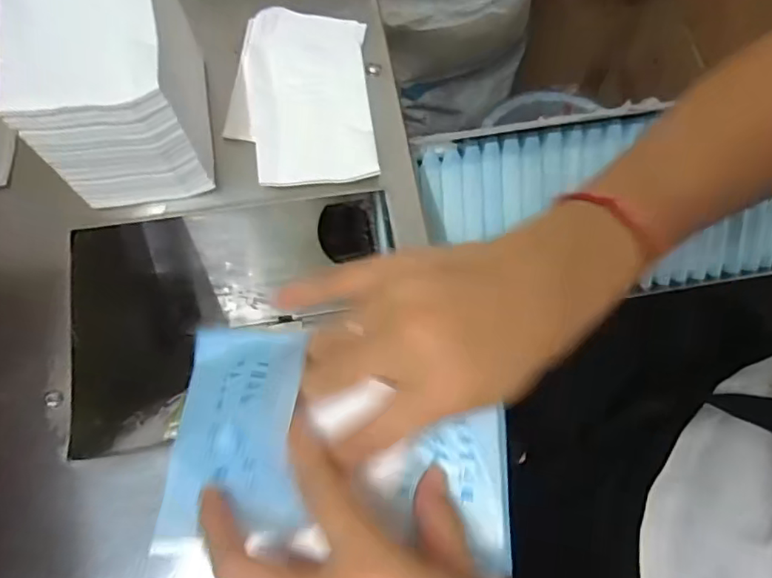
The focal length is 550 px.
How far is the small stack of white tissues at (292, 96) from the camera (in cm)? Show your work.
Endpoints: (285, 8), (285, 187)
Actual span ≈ 10.6 cm
Apparent span = 187 - 8 = 179 px
Depth = focal length × actual span / apparent span = 550 × 10.6 / 179 = 32.6 cm
